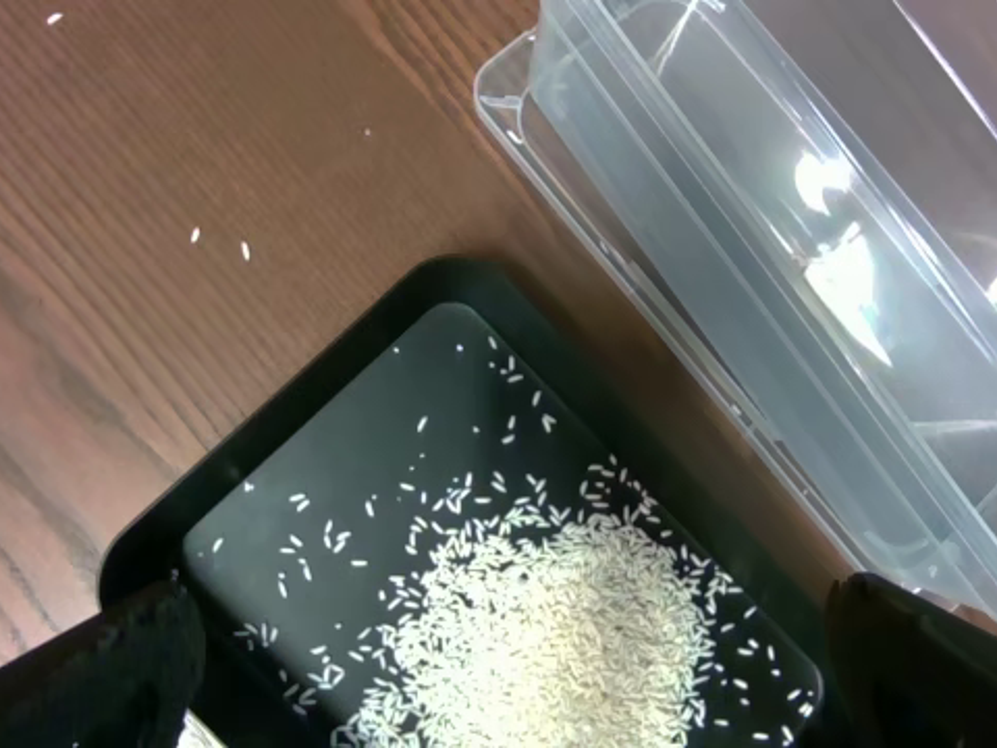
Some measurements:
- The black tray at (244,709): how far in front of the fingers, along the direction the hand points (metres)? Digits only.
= 0.108
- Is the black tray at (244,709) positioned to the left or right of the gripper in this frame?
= left
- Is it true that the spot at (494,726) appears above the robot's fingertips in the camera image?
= no
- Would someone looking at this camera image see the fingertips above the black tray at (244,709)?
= yes
